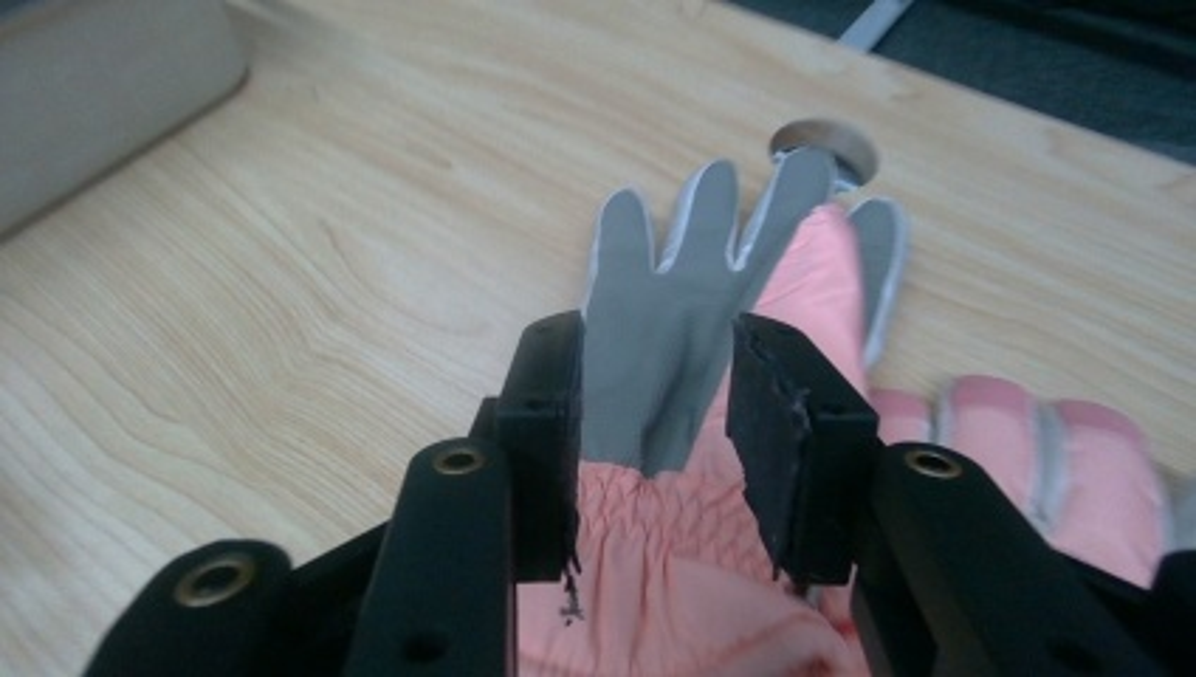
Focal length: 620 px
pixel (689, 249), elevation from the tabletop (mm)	29
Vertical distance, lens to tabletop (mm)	201
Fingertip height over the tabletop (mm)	101
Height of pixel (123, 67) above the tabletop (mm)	39
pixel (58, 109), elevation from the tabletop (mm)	37
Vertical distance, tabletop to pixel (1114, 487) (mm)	40
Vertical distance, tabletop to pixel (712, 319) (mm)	34
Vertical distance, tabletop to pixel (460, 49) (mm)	0
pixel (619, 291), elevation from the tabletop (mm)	29
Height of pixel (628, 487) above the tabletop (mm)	39
